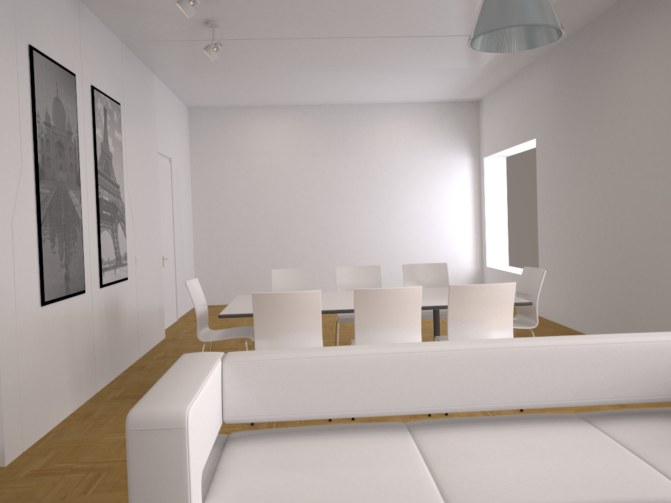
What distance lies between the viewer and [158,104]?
810cm

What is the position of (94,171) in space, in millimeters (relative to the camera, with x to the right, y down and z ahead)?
(-2109, -596, 5087)

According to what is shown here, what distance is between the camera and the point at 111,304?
17.7 ft

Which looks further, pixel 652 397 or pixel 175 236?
pixel 175 236

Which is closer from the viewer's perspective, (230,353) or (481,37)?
(230,353)

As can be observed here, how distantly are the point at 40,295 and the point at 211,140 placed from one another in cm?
663

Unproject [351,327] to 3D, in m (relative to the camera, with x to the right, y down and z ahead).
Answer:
(0.21, 1.16, 7.69)

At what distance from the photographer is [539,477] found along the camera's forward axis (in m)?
1.89

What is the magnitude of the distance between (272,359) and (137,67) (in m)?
5.23

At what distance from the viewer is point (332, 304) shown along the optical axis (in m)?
4.69

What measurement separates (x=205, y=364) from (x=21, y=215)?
224 centimetres

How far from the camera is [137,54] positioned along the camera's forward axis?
6.42m

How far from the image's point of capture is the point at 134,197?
6.23m

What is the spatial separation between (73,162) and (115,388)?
1.98m

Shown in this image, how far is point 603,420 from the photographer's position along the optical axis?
2.42 m

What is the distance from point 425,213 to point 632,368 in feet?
26.8

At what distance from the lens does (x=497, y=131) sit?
9537 millimetres

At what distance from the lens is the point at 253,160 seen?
405 inches

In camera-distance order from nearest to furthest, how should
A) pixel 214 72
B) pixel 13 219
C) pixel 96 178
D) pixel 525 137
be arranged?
pixel 13 219 → pixel 96 178 → pixel 214 72 → pixel 525 137

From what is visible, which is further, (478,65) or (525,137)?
(525,137)

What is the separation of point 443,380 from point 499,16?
1.68 metres

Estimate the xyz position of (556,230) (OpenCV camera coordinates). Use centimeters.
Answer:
(282, -12, 740)

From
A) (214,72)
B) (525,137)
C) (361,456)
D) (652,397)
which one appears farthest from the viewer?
(525,137)
